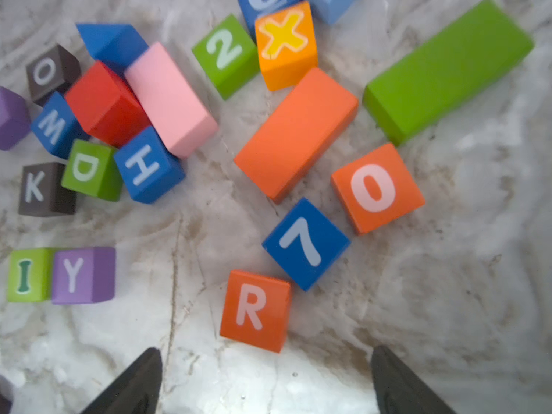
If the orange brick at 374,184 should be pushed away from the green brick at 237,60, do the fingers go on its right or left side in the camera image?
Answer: Left
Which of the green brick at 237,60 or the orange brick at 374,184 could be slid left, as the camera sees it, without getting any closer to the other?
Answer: The green brick
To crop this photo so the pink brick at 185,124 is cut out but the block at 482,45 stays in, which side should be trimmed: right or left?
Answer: Left
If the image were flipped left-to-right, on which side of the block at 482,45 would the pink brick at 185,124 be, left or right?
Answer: Right
